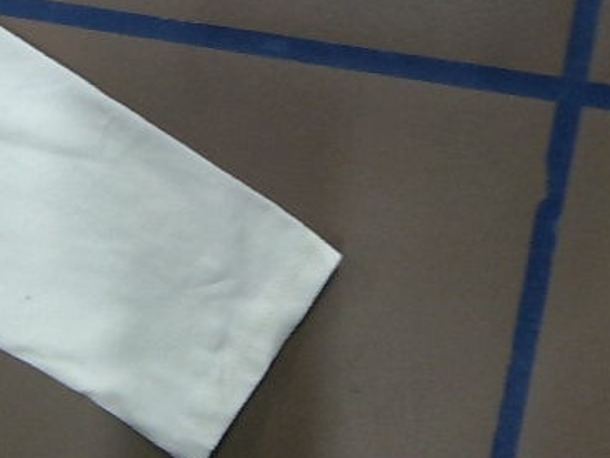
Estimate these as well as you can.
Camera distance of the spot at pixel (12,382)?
Approximately 34.7 cm.
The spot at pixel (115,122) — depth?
I'd say 31.9 cm.
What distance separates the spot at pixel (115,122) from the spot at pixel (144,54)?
approx 3.2 cm
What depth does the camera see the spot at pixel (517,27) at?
About 30.2 cm from the camera.
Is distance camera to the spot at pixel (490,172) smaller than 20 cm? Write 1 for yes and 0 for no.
0
